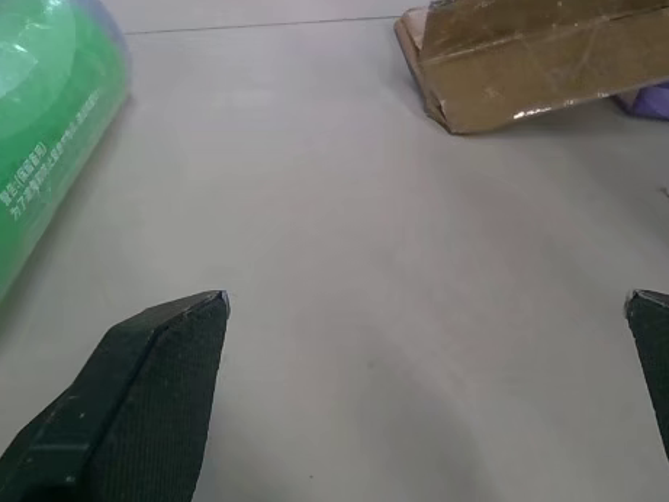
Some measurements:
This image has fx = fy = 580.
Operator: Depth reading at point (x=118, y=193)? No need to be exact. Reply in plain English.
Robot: About 205 millimetres from the camera.
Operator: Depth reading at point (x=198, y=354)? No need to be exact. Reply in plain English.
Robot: About 87 millimetres from the camera.
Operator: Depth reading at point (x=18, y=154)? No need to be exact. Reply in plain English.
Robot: About 157 millimetres from the camera.
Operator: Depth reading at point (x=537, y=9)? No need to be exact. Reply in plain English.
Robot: About 269 millimetres from the camera.
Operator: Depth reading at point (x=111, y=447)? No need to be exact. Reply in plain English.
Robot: About 61 millimetres from the camera.
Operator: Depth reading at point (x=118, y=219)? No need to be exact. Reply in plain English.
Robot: About 196 millimetres from the camera.
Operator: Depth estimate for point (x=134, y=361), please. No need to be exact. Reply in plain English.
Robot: Around 70 millimetres.
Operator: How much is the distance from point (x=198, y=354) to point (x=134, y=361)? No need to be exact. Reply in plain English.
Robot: I get 18 millimetres.
